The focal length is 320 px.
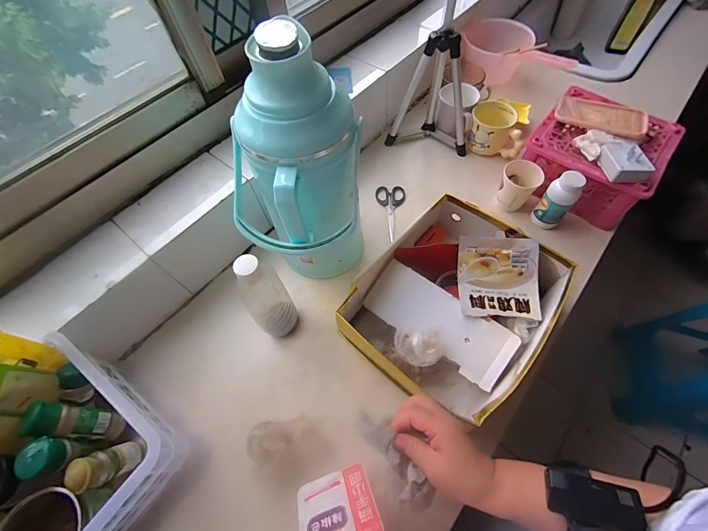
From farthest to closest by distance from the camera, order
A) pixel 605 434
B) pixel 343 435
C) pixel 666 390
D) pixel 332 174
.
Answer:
pixel 666 390
pixel 605 434
pixel 343 435
pixel 332 174

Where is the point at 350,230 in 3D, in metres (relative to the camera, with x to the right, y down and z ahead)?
(-0.005, -0.047, 0.429)

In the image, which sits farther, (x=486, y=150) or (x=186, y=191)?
(x=486, y=150)

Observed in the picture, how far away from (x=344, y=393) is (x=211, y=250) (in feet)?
1.237

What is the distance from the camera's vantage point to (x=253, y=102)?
0.352 meters

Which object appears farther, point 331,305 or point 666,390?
point 666,390

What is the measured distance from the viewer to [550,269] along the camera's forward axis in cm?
52.7

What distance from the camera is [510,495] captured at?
0.322 m

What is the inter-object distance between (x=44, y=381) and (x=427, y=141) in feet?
2.730

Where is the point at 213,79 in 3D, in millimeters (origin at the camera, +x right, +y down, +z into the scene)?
(-237, -314, 542)

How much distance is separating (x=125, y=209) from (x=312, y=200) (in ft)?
1.130

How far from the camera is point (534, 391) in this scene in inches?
45.24

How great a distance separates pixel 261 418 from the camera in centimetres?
49.3

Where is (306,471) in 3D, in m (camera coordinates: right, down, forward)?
(-0.067, 0.295, 0.458)

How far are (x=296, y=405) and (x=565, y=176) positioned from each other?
59.3 centimetres

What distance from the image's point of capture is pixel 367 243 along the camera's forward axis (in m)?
0.654

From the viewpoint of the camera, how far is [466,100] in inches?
29.58

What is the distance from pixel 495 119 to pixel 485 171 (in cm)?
11.7

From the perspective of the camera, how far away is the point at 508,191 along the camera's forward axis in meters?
0.622

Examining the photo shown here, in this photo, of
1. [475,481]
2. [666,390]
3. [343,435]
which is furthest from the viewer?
[666,390]

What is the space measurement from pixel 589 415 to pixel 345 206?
3.841 ft

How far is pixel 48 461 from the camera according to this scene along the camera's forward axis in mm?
367

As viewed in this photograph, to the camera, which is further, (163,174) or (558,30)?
(558,30)
